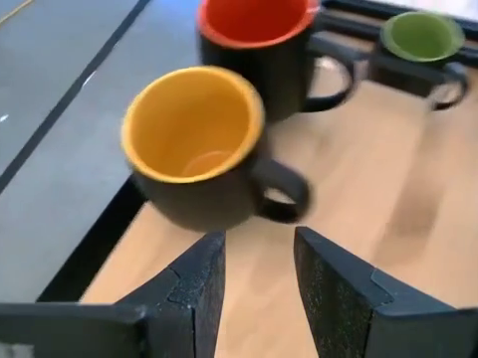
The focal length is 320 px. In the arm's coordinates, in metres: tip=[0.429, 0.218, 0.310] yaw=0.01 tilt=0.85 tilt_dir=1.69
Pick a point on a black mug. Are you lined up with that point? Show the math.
Black mug: pixel (412, 66)
Spot straight below the gripper: (268, 305)
Offset right in the image ≈ 0.187 m
Offset up in the image ≈ 0.267 m
Image right, in the arm's axes = (cos(yaw), sin(yaw)) = (cos(0.01), sin(0.01)) = (1.000, 0.010)
Image up, in the arm's axes = (-sin(yaw), cos(yaw)) = (-0.010, 1.000)
Move = offset right × image right + offset up × image up = 0.187 × (1.000, 0.010) + 0.267 × (-0.010, 1.000) = (0.184, 0.269) m
Target = tip + move = (0.429, 0.218) + (0.184, 0.269) = (0.613, 0.487) m
Length of the move = √(0.184² + 0.269²) = 0.326 m
Lined up (within 0.02 m)? 0.326 ≥ 0.02, so no
